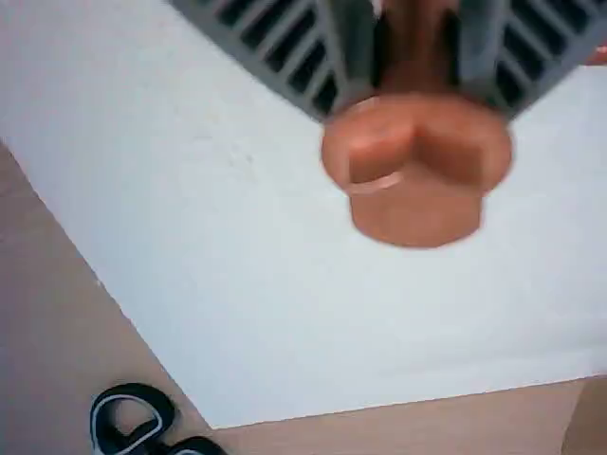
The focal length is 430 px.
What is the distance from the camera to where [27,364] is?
21.2 centimetres

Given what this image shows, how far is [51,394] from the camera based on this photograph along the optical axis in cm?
21.0

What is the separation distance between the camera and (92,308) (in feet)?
0.774

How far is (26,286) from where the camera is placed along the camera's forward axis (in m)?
0.227

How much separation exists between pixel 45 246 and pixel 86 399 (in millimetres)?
84

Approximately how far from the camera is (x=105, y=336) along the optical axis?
0.233 m

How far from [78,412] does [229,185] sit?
0.133m

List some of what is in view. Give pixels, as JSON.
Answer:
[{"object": "copper-coloured hex-head plastic bolt", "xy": [418, 175]}, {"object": "white paper sheet", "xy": [189, 238]}]

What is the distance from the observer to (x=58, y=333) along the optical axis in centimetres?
22.4

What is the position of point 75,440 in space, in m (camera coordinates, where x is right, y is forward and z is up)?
(-0.104, 0.206, -0.104)

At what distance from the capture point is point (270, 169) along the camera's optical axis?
20.9 centimetres

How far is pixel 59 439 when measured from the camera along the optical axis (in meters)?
0.203

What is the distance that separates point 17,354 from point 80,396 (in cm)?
3.7

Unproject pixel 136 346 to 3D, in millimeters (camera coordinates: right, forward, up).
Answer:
(-86, 237, -68)

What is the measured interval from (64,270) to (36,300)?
0.067ft
